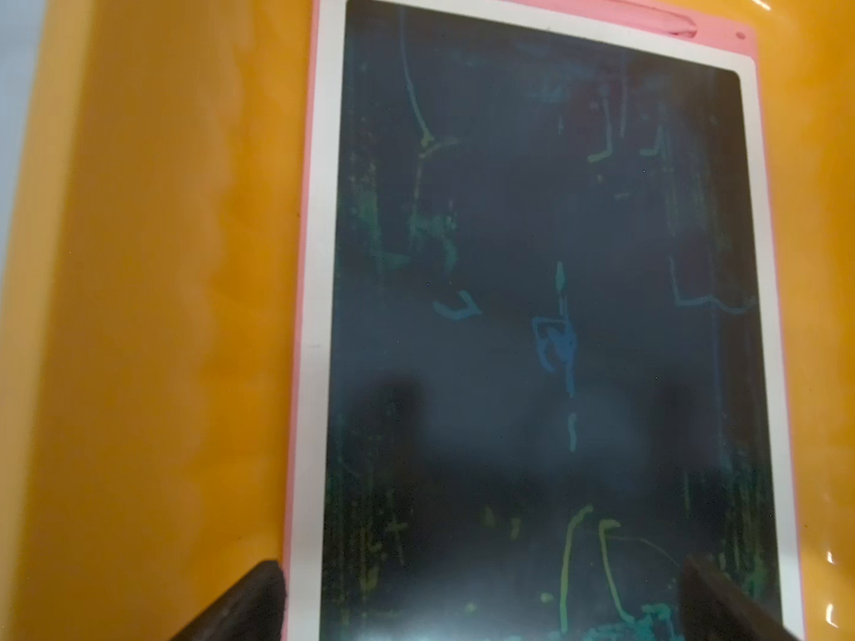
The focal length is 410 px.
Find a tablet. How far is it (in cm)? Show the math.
Position in the image: (538, 315)
Opposite edges: (296, 362), (780, 362)
Apparent span = 780 - 296 = 484 px
Real span ~ 18.0 cm
Depth = focal length * real span / apparent span = 410 * 18.0 / 484 = 15.2 cm
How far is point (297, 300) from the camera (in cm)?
12.8
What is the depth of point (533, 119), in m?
0.150
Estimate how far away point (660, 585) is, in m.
0.144
